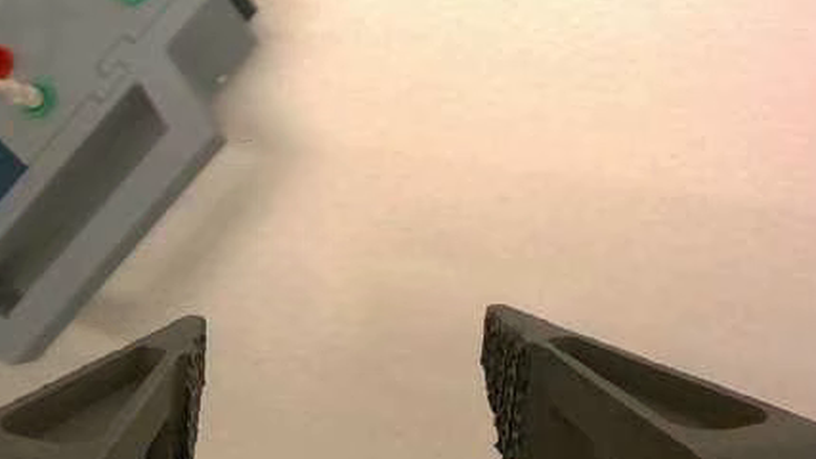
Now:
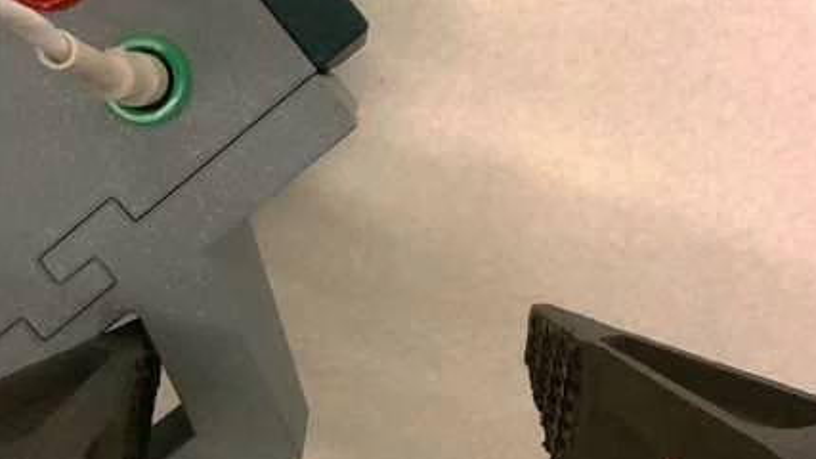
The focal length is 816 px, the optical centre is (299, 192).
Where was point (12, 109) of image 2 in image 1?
[81, 9]
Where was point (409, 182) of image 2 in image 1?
[297, 79]
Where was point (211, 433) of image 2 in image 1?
[174, 127]
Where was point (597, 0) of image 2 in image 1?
out of view
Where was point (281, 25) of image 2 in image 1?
out of view
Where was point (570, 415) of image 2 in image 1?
on the gripper
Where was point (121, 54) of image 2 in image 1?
out of view
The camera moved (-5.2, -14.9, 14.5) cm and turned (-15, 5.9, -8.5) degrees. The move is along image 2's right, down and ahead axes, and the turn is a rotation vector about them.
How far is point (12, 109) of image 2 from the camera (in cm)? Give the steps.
Match in image 1: (81, 9)
Lens distortion: small
Corrected for the turn = (81, 9) rotated by (15, -5.9, 8.5) degrees = (10, -289)
Shift in y = -289 − 109 = -398 px
Pixels from centre = -289 − 192 = -481 px
Depth = (focal length × move down − pixels from centre × move ahead) ÷ shift = (816 × (-14.9) − (-481) × 14.5) ÷ (-398) = (-12158.4 − (-6974.5)) ÷ (-398) = -5183.9 ÷ (-398) = 13.0 cm
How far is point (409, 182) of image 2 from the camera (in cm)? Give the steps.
Match in image 1: (297, 79)
Lens distortion: small
Corrected for the turn = (297, 79) rotated by (15, -5.9, 8.5) degrees = (244, -158)
Shift in y = -158 − 182 = -340 px
Pixels from centre = -158 − 192 = -350 px
Depth = (focal length × move down − pixels from centre × move ahead) ÷ shift = (816 × (-14.9) − (-350) × 14.5) ÷ (-340) = (-12158.4 − (-5075)) ÷ (-340) = -7083.4 ÷ (-340) = 20.8 cm
